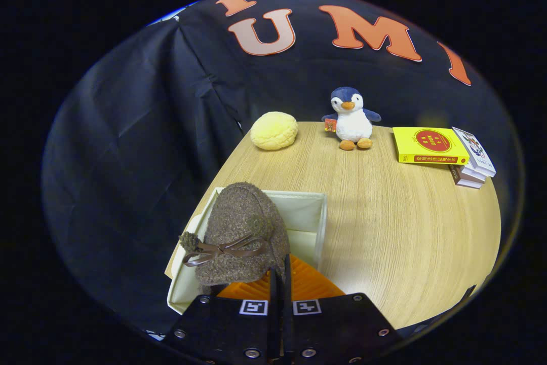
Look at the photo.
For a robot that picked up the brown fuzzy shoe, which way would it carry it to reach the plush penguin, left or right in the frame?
Right.

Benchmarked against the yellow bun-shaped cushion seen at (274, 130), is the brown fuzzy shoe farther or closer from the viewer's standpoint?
Closer.

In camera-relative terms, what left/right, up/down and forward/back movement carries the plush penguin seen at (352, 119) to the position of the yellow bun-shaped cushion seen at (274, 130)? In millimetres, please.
244 millimeters left, then 32 millimeters down, then 66 millimeters forward.

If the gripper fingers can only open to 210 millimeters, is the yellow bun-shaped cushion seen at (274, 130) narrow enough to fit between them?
Yep.

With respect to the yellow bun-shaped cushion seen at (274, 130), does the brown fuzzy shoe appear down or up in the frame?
Down.

